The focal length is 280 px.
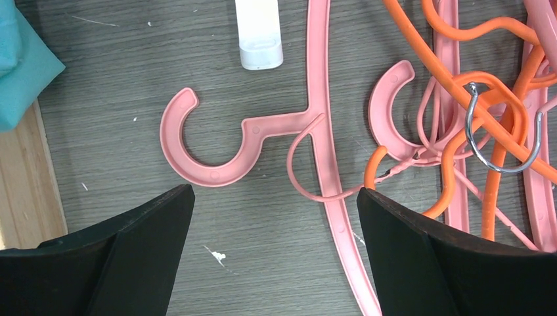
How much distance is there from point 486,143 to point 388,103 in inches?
3.40

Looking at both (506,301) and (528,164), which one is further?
(528,164)

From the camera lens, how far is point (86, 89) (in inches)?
8.61

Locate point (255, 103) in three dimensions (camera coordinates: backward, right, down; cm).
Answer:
(-21.8, -1.7, -4.3)

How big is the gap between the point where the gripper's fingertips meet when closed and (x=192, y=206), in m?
0.044

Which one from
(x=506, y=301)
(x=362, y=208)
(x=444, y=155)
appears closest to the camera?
(x=506, y=301)

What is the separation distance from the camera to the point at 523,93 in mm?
192

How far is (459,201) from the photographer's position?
0.705ft

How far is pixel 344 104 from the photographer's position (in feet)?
0.709

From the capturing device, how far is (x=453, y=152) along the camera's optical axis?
178mm

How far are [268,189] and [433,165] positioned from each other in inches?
4.84

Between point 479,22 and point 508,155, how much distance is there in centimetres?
10.2

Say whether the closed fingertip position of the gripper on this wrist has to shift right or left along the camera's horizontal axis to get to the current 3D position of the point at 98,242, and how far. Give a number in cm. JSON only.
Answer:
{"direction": "left", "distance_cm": 4.6}

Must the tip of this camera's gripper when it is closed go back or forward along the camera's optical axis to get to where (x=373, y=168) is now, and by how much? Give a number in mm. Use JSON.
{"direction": "forward", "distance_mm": 29}

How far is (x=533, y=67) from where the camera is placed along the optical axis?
0.625ft

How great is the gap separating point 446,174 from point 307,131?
0.094 m

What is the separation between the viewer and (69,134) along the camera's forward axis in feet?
0.730

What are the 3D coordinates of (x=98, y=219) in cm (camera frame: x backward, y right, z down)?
(-23.0, -14.6, 4.9)

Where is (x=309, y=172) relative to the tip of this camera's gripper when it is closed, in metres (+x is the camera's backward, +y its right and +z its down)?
(-0.073, 0.027, -0.008)

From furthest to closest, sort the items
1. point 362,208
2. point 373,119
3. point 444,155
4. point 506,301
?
point 373,119 > point 444,155 > point 362,208 > point 506,301

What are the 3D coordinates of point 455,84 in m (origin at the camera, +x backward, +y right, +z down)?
(-0.174, 0.110, -0.046)

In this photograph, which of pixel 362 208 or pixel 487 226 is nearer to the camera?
pixel 362 208

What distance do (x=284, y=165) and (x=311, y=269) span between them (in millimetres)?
88

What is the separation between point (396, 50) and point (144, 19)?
7.53 inches

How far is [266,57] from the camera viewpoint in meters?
0.190

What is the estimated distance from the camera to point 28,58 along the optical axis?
0.580ft

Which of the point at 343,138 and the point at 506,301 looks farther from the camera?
the point at 343,138
